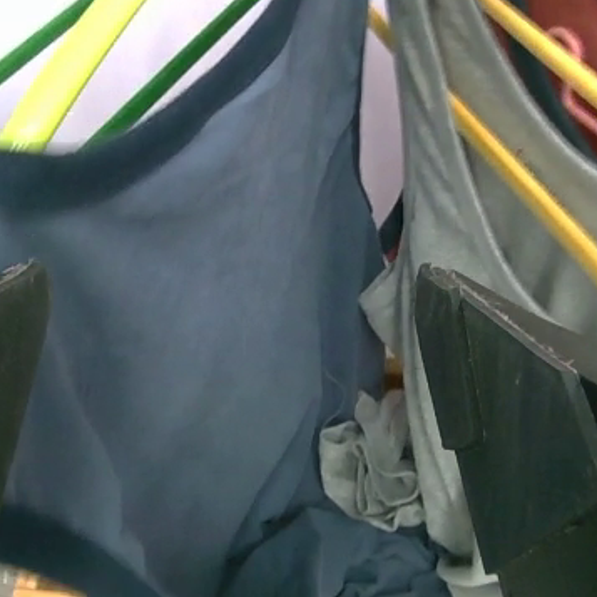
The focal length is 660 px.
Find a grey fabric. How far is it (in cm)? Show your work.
Position in the image: (365, 452)
Edges: (358, 401), (377, 525)
Size in the image = √((377 − 358)² + (525 − 401)²) = 125 px
Physical size ≈ 9.3 cm
Distance from the camera = focal length × physical size / size in the image = 660 × 9.3 / 125 = 49.1 cm
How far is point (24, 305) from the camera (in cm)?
13.6
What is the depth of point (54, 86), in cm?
15.0
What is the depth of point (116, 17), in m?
0.160
